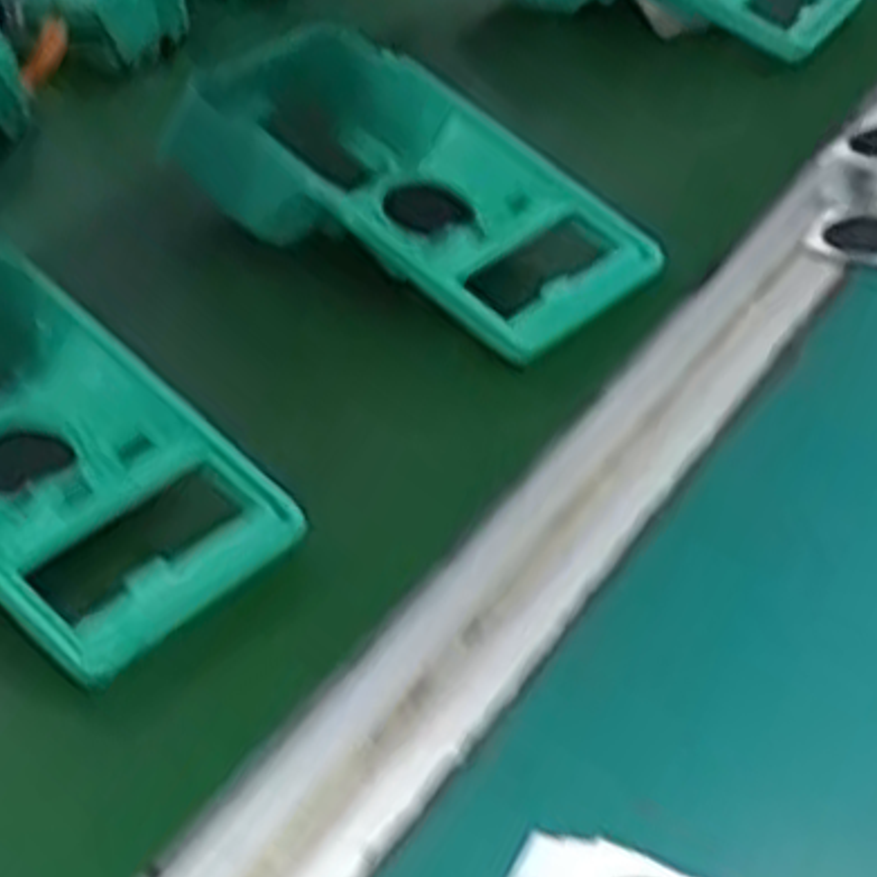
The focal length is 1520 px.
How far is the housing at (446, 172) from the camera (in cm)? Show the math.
Edge pixels: (196, 77), (633, 292)
True span: about 17.7 cm
Span in pixels = sqrt((633 - 196)^2 + (292 - 77)^2) = 487 px
Distance = focal length * true span / span in pixels = 1520 * 17.7 / 487 = 55.2 cm
